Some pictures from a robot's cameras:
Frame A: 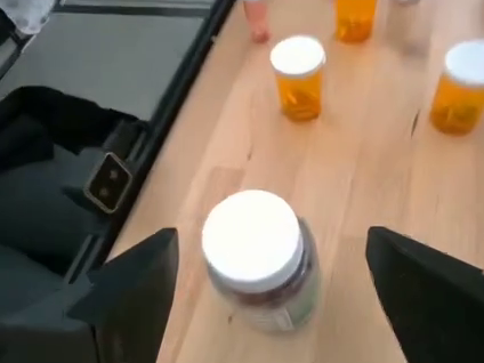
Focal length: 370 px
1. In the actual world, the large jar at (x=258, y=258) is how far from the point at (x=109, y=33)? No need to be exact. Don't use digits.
Eighty-three inches.
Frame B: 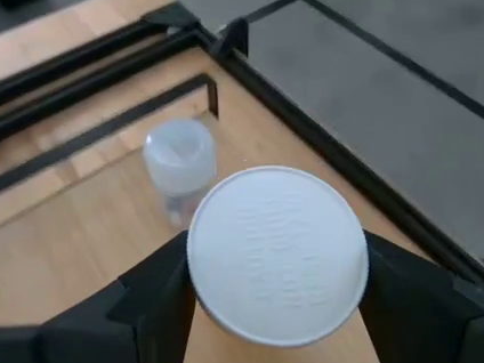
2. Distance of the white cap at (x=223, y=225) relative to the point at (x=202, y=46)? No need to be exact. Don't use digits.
Eighteen inches.
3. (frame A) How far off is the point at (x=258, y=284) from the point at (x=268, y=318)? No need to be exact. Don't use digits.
Two inches.
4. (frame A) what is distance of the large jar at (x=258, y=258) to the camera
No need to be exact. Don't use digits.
Seven inches.
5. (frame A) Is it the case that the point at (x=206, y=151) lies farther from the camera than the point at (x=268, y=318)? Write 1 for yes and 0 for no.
1
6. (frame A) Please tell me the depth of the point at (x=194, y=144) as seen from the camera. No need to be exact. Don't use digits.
Fifteen inches.
